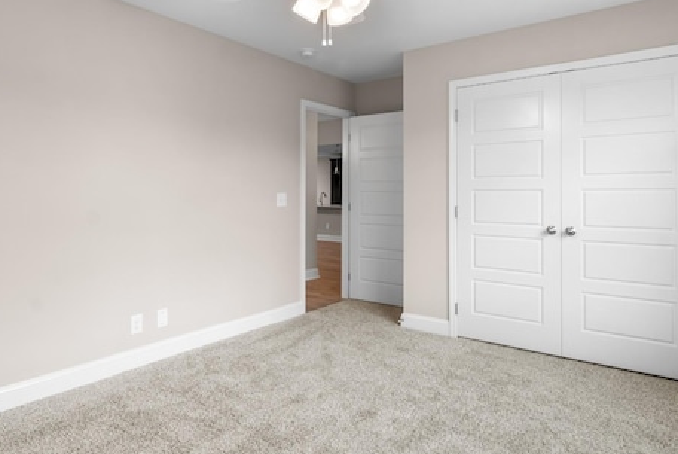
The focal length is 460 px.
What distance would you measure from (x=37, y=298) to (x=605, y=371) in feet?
11.8

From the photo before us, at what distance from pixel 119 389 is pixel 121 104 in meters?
1.79

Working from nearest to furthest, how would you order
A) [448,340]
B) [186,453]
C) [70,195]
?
[186,453], [70,195], [448,340]

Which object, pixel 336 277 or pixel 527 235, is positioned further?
pixel 336 277

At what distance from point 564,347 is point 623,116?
1662 millimetres

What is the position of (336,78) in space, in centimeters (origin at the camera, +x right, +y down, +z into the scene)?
(-3, -163, 490)

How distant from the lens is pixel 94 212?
9.21 feet

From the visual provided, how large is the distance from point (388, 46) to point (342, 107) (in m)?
1.22

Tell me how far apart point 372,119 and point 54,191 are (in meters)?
3.17

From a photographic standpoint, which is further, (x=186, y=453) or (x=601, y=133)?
(x=601, y=133)

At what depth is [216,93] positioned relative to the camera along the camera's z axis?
3.55 m

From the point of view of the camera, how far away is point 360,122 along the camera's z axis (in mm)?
4921

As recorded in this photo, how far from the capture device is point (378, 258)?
16.3 feet

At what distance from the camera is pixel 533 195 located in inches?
138

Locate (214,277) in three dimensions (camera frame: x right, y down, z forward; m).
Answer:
(-1.00, 0.40, 3.64)

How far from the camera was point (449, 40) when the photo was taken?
12.2ft

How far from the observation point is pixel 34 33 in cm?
247

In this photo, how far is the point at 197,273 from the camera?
3487 millimetres

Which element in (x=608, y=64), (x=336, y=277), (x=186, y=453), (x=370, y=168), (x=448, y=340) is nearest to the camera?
(x=186, y=453)

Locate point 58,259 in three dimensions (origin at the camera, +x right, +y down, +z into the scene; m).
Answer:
(-1.67, 0.19, 2.64)

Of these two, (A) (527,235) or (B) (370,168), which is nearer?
(A) (527,235)

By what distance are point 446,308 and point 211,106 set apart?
2.54m

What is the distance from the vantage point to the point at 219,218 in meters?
3.65
